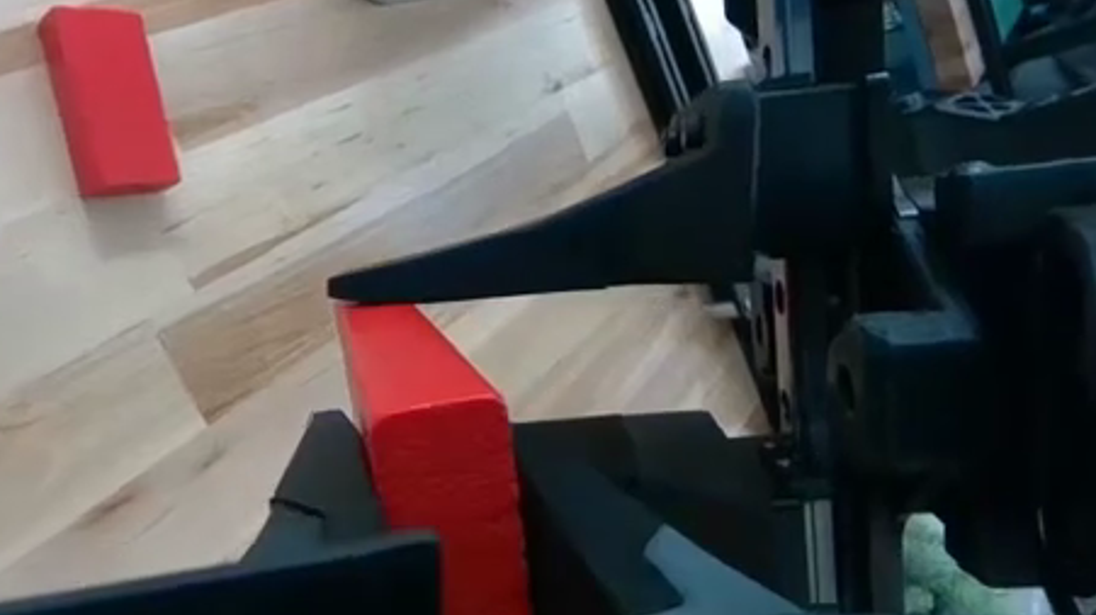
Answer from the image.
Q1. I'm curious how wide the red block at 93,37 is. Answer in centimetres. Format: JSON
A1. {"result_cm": 3.3}

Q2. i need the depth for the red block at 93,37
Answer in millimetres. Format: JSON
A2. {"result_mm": 256}

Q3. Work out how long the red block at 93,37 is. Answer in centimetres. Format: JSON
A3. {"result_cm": 6.2}

